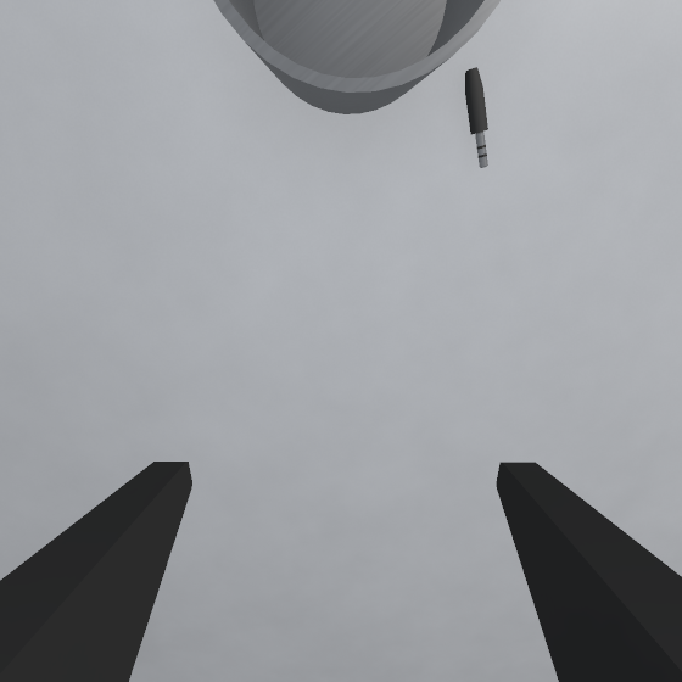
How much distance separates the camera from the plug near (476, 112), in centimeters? 16.4
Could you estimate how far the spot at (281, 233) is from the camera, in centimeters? 19.1
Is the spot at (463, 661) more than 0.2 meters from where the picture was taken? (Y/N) Y
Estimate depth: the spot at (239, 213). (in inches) 7.4
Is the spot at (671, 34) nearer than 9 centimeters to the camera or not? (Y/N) N
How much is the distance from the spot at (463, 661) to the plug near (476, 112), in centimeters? 40.7
